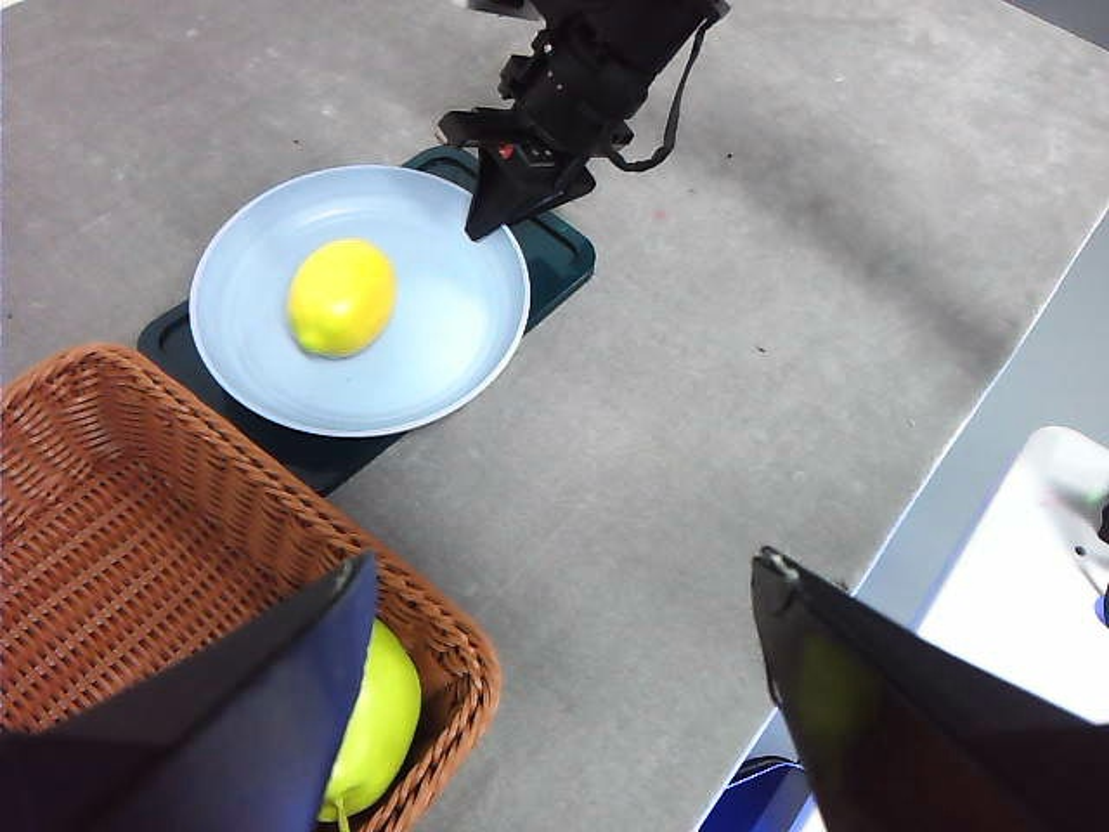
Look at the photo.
Do you know how wide the lemon at [340, 302] is in millimetres?
Answer: 60 millimeters wide.
Tell me how wide the plate at [447, 342] is. Answer in millimetres.
Answer: Somewhere near 203 millimeters.
Which of the brown wicker basket at [156, 529] or the plate at [447, 342] is the shorter distance from the camera?
Answer: Should be the brown wicker basket.
How far does the camera sit from the lemon at [340, 302] in millimetres?
Answer: Maybe 454 millimeters.
